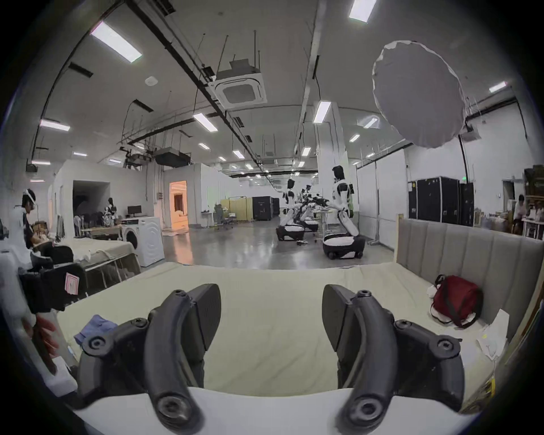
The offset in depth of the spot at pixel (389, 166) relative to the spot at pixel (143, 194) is -3.74 m.
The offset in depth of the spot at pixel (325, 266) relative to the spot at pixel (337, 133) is -3.24 m.
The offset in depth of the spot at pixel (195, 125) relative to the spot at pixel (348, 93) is 1.87 m.
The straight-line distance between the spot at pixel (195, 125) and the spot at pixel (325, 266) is 7.95 m.
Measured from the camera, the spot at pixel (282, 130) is 7.50 m away.
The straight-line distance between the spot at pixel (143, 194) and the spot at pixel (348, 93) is 9.95 m.
